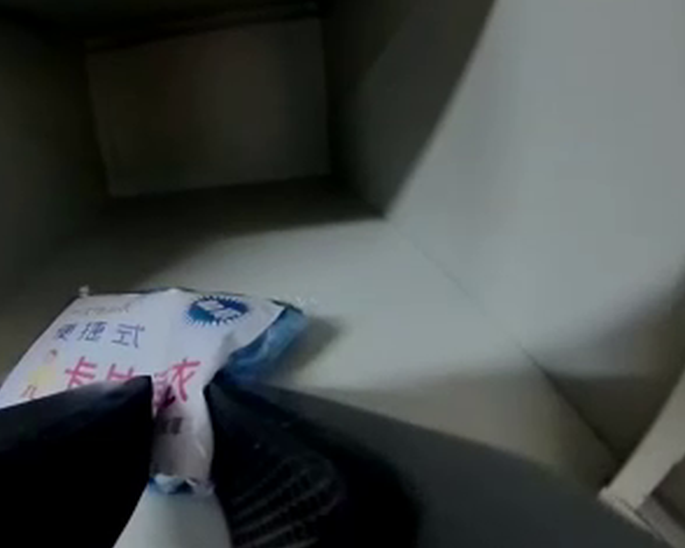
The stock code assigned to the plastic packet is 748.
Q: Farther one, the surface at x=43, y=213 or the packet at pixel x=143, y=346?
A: surface at x=43, y=213
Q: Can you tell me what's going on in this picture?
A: A black gripper is holding a white and blue plastic packet with Chinese writing inside a pale, box-like compartment.
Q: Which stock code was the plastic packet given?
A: 748
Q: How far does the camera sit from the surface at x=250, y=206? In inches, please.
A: 13.4
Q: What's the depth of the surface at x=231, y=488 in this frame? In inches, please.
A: 3.9
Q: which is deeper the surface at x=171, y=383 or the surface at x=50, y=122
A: surface at x=50, y=122
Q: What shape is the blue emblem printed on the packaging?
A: Round with a jagged edge
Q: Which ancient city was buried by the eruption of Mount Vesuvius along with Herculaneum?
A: Pompeii
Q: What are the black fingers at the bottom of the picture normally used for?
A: They are used to grip and hold objects.
